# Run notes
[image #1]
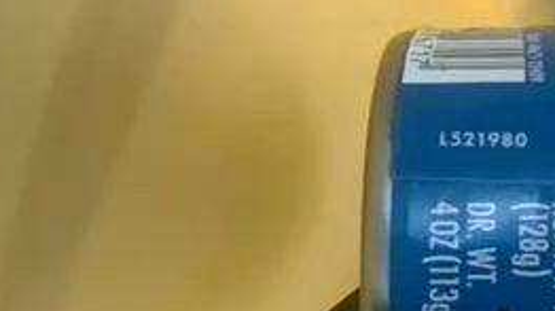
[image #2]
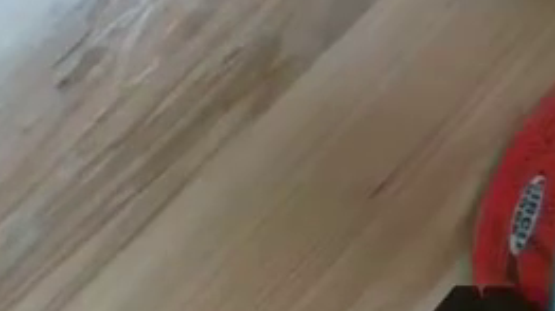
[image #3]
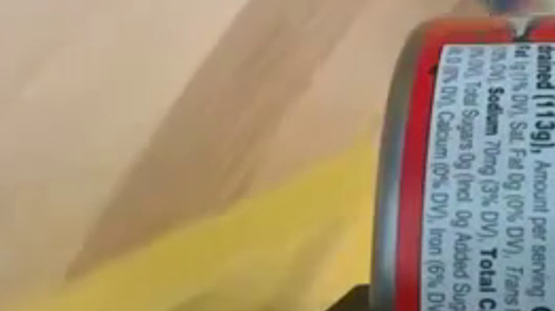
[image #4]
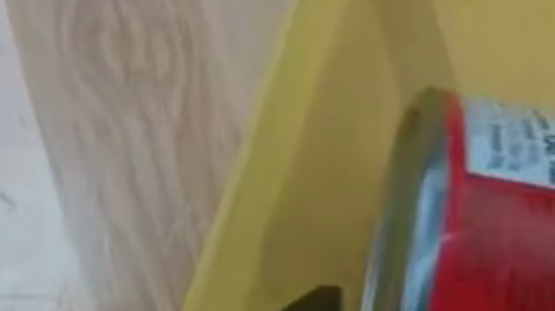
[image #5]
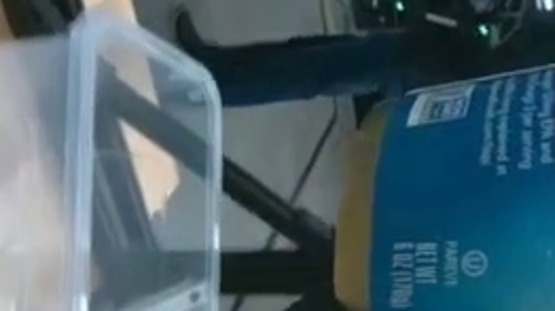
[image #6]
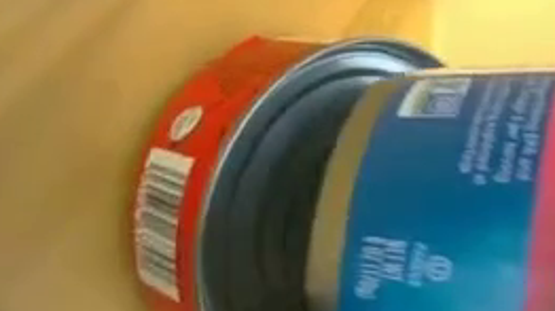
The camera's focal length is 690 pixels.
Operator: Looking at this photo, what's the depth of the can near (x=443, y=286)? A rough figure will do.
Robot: About 9 cm
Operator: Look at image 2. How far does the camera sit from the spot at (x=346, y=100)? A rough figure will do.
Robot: About 12 cm
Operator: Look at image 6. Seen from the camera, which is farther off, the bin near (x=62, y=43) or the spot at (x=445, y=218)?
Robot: The bin near (x=62, y=43)
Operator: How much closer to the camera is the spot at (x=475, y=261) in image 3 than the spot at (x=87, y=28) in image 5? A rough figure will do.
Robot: 33 cm
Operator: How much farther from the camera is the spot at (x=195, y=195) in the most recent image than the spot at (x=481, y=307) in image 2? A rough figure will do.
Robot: 4 cm
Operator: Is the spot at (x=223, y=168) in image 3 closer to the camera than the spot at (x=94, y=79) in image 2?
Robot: No
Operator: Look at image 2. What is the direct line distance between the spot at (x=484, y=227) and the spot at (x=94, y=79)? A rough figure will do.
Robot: About 7 cm
